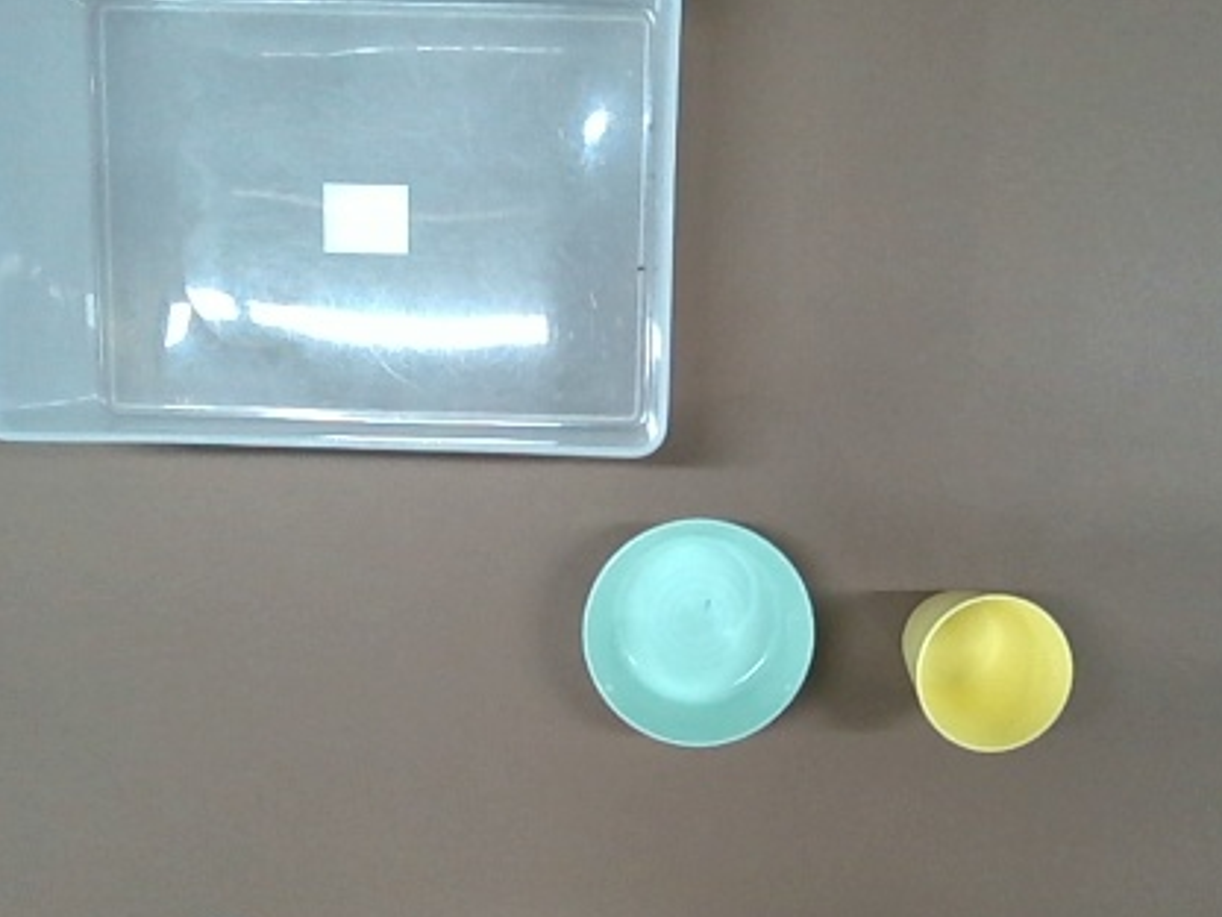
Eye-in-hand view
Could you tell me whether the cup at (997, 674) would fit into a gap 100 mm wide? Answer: yes
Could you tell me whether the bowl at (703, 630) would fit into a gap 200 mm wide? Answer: yes
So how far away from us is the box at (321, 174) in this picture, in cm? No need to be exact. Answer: 60 cm
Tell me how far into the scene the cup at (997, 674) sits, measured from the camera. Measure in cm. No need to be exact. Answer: 58 cm
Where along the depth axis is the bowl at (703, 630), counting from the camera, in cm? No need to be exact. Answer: 63 cm
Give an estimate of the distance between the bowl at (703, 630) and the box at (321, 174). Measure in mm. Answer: 318 mm
